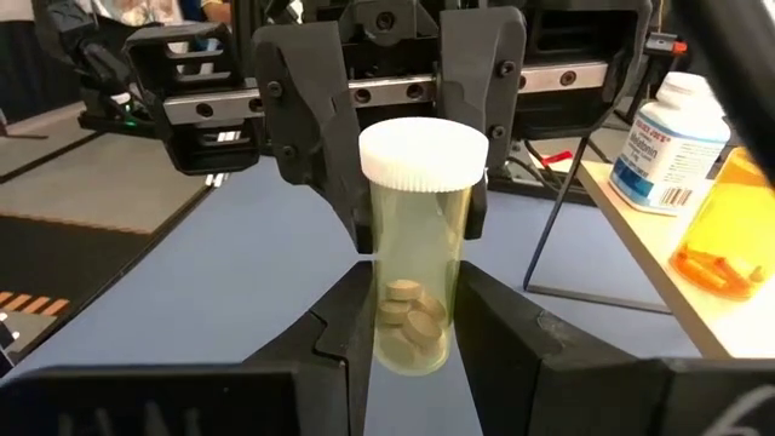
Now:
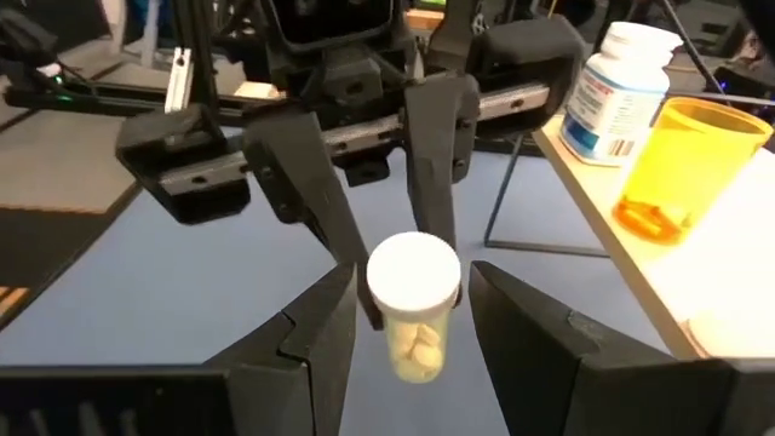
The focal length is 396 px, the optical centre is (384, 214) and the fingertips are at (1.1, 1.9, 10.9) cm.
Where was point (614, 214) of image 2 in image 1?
[672, 263]
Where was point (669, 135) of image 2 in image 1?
[733, 182]
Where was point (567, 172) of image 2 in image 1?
[617, 217]
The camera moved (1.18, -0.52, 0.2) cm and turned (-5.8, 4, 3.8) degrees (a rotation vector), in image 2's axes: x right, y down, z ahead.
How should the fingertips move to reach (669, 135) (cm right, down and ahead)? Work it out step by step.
In image 1: (733, 182)
Lens distortion: small, but the shift is too small to rely on once the turn is undone
Depth by eye ≈ 18.6 cm
Right of the camera ≈ 13.6 cm
Down from the camera ≈ -3.8 cm
From the fingertips = (right, down, depth) − fingertips = (13.6, -3.8, 18.6) − (1.1, 1.9, 10.9) = (12.5, -5.7, 7.7) cm
Between the fingers? no
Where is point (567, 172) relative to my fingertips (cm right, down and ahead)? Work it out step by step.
In image 1: (617, 217)
Lens distortion: small, but the shift is too small to rely on once the turn is undone
Depth by eye ≈ 26.3 cm
Right of the camera = (x − centre x) × depth / focal length = (567 − 384) × 26.3 / 396 = 12.2 cm
Down from the camera = (y − centre y) × depth / focal length = (172 − 214) × 26.3 / 396 = -2.8 cm
From the fingertips = (right, down, depth) − fingertips = (12.2, -2.8, 26.3) − (1.1, 1.9, 10.9) = (11.1, -4.7, 15.4) cm
Between the fingers? no
